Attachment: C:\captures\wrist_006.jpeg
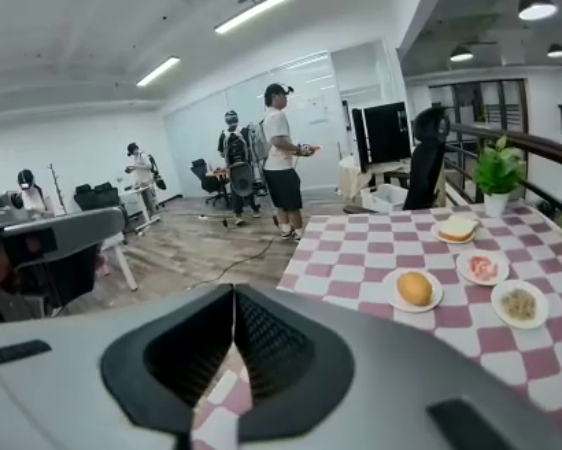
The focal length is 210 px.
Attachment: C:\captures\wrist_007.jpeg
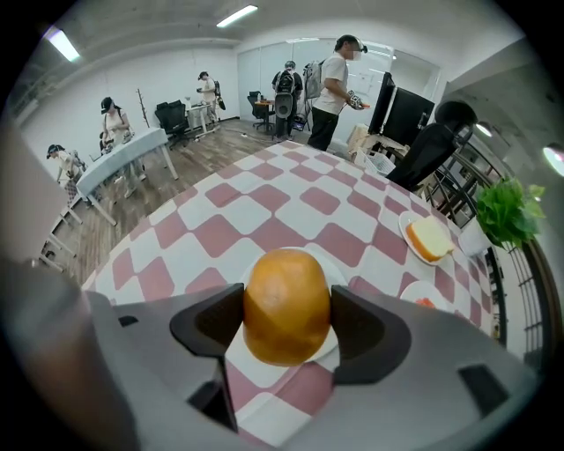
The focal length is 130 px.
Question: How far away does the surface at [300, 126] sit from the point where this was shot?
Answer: 2.3 m.

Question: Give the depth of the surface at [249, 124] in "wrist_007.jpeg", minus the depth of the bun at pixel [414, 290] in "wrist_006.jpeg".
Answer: 1.9 m.

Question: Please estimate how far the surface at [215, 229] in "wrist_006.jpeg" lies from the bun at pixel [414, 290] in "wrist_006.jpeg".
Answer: 2.9 m.

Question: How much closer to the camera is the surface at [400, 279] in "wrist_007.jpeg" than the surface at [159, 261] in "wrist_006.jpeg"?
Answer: 2.2 m.

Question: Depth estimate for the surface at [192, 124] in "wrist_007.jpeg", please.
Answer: 2.5 m.

